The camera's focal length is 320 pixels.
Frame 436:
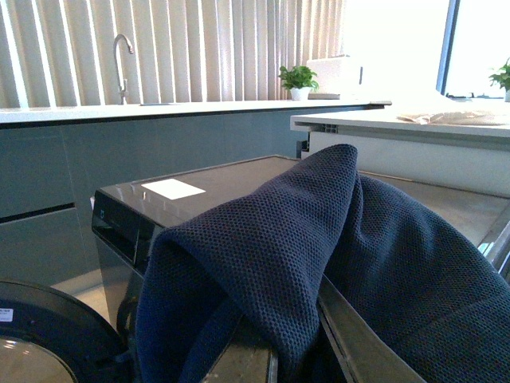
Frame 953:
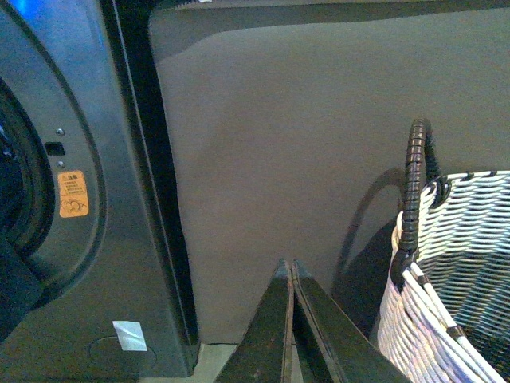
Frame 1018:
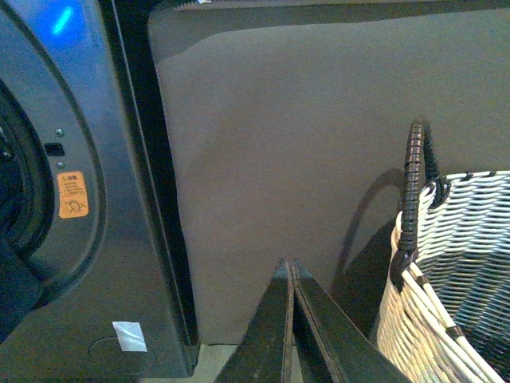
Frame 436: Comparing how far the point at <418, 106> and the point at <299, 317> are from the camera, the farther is the point at <418, 106>.
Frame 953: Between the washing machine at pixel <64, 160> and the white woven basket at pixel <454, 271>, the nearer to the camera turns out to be the washing machine.
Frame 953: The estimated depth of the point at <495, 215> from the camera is 38.5 cm.
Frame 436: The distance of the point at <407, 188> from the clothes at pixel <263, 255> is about 64.8 cm.
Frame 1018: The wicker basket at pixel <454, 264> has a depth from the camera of 43.2 cm.
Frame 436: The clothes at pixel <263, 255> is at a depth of 6.8 cm.
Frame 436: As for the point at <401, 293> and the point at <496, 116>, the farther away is the point at <496, 116>.
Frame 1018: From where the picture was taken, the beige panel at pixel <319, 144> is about 35.8 cm away.
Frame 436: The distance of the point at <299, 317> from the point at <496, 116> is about 78.0 cm.
